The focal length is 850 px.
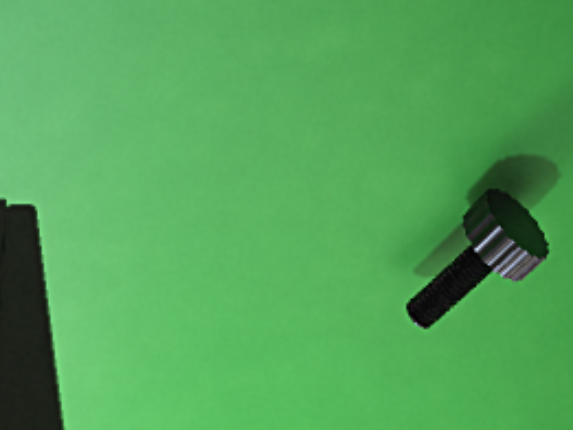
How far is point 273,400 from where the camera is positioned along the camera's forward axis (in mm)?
342

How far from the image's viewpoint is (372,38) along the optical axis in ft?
0.718

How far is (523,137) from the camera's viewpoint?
10.17 inches

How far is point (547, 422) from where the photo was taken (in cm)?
41.4

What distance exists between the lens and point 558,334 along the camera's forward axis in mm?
351

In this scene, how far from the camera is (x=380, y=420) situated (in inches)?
14.66

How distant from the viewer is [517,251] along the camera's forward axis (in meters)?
0.253

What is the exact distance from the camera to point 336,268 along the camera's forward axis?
286 mm
